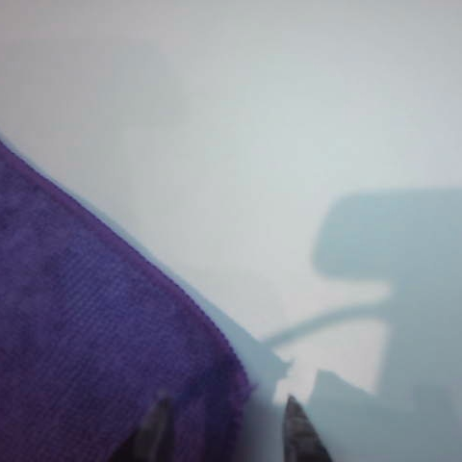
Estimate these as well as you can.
Measure the gap from the fingertips to the cloth at (75,331). Report lengths in millimeters. No need to be exact. Don't use digits.

Sixty-one millimetres.

